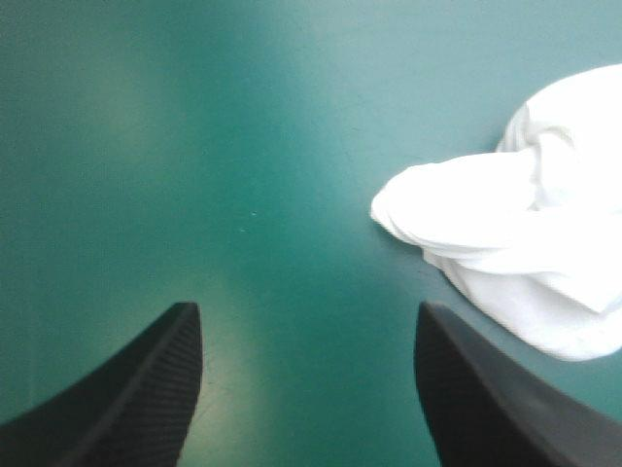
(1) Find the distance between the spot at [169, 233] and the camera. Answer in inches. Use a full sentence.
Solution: Measured from the camera, the spot at [169, 233] is 13.3 in away.
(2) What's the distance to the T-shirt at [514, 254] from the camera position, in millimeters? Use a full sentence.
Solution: The T-shirt at [514, 254] lies at roughly 271 mm from the camera.
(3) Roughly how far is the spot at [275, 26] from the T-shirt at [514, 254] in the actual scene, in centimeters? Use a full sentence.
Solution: Going straight from the spot at [275, 26] to the T-shirt at [514, 254] covers 22.0 cm.
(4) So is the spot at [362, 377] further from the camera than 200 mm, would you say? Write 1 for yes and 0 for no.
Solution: 1
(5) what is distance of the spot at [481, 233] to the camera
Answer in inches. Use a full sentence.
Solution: From the viewpoint of this photo, the spot at [481, 233] is 10.6 in away.
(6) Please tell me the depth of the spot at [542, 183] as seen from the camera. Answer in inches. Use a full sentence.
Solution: Looking through the camera, the spot at [542, 183] is about 11.2 in away.
